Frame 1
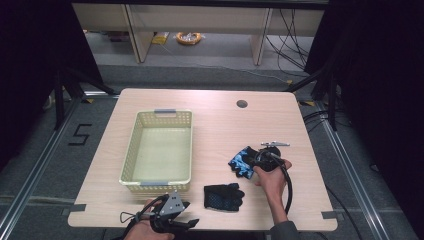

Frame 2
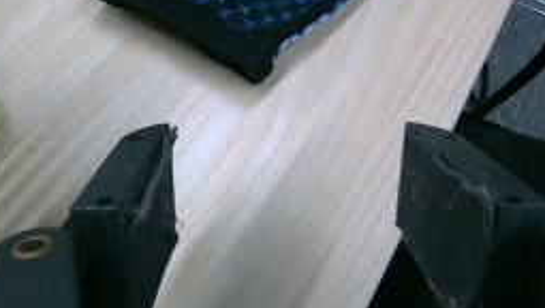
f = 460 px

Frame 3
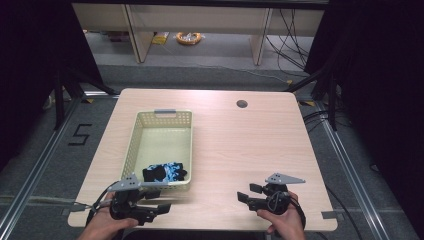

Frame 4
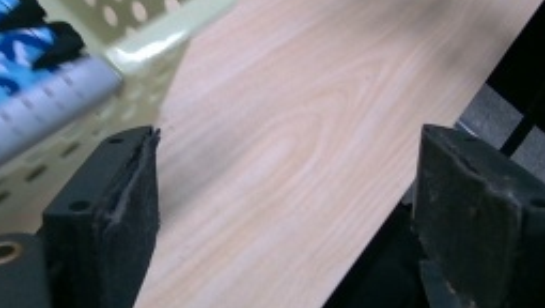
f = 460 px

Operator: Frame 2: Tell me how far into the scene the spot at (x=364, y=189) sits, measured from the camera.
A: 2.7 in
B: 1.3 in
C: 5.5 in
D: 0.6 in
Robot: C: 5.5 in
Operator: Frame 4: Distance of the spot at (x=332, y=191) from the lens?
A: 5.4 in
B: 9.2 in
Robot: B: 9.2 in
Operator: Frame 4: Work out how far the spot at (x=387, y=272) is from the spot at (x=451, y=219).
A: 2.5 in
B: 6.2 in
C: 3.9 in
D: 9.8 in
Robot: D: 9.8 in
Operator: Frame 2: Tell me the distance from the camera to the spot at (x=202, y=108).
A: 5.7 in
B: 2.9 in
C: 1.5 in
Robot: A: 5.7 in
